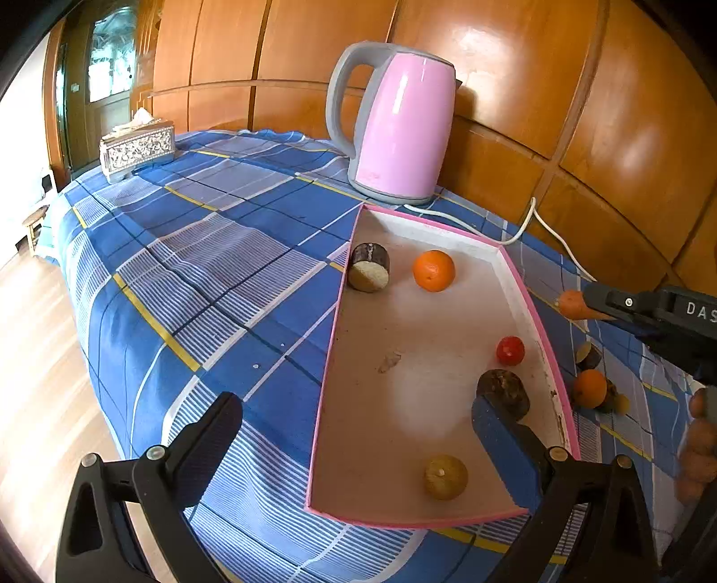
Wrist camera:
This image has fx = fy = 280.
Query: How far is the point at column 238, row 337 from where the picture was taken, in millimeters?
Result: That's 180 mm.
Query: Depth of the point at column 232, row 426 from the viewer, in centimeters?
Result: 9.2 cm, roughly.
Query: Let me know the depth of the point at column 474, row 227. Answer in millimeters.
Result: Depth: 391 mm.
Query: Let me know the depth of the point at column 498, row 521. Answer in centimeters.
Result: The camera is 12.2 cm from the point at column 498, row 521.
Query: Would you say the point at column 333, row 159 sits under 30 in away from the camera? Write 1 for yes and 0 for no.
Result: 1
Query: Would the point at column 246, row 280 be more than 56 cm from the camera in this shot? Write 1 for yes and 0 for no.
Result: 0
